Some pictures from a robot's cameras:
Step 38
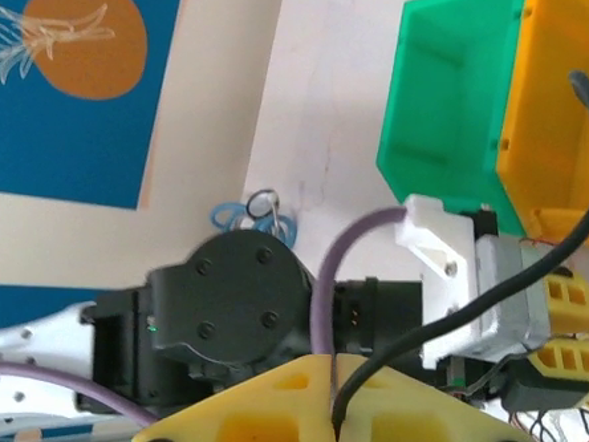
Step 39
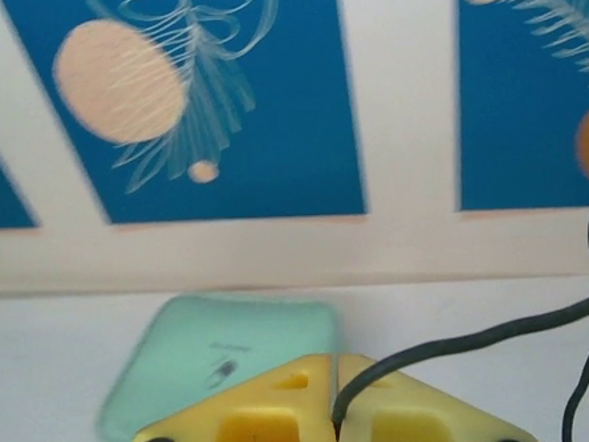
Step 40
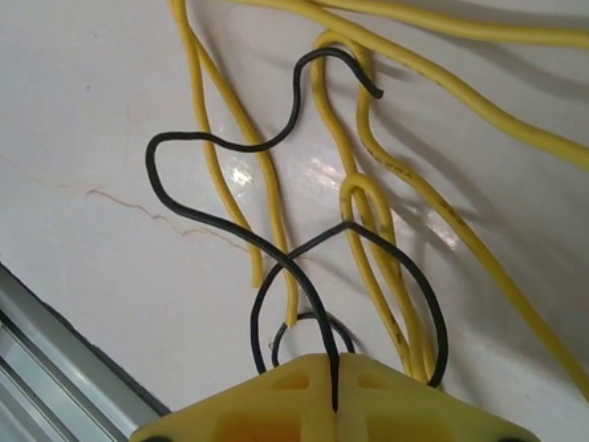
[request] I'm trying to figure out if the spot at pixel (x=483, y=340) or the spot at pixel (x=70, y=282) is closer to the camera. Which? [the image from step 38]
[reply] The spot at pixel (x=483, y=340) sits closer.
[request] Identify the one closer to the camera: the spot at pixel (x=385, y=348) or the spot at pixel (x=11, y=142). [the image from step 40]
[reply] That's the spot at pixel (x=385, y=348).
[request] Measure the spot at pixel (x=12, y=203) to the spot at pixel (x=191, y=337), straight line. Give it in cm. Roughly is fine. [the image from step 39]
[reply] The distance is about 41 centimeters.
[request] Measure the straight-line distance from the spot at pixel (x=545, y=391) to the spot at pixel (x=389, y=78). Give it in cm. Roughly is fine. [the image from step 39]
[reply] approx 42 centimeters
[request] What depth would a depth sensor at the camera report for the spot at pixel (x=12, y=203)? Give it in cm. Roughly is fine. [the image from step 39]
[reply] The depth is 85 centimeters.
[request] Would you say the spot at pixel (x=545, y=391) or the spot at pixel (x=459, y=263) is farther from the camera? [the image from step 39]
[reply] The spot at pixel (x=459, y=263) lies farther out.
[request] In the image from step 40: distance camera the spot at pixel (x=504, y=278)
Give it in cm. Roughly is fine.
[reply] Around 10 centimeters.
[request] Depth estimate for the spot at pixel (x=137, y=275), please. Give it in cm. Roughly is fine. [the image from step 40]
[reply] The camera is 18 centimeters from the spot at pixel (x=137, y=275).
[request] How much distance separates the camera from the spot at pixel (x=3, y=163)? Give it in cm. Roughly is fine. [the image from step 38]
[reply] Approximately 69 centimeters.
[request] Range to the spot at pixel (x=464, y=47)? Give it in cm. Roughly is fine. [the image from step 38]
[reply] Approximately 45 centimeters.
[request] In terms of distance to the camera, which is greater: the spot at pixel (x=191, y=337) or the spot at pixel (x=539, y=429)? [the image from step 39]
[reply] The spot at pixel (x=191, y=337).
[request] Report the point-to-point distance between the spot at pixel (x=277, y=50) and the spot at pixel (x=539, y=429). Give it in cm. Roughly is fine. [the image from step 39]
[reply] About 53 centimeters apart.
